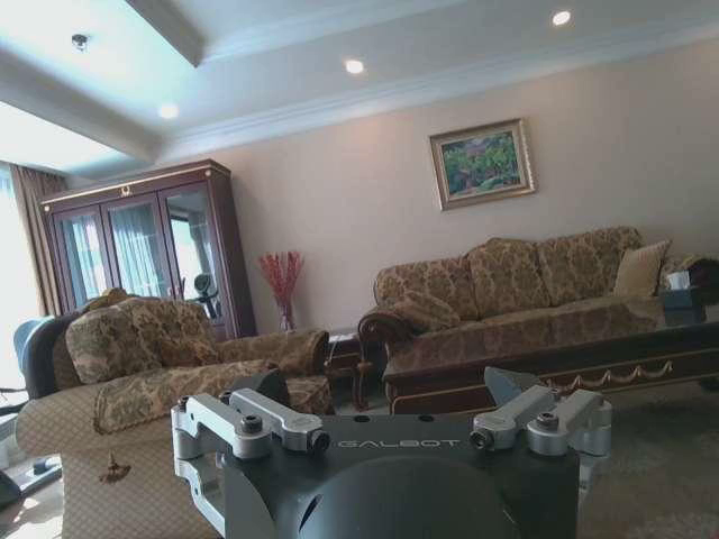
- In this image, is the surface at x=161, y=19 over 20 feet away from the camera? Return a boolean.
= False
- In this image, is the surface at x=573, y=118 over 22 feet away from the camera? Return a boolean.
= False
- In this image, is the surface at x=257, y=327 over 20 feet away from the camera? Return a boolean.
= False
